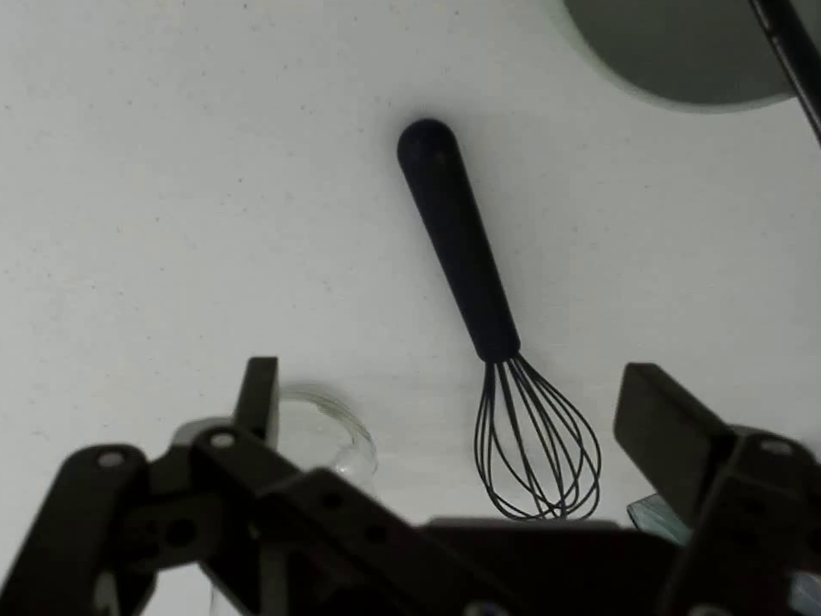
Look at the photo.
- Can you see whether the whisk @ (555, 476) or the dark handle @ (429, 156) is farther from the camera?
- It's the whisk.
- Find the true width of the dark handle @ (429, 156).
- Maybe 2.3 cm.
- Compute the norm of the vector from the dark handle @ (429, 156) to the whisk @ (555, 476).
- I get 25.2 cm.
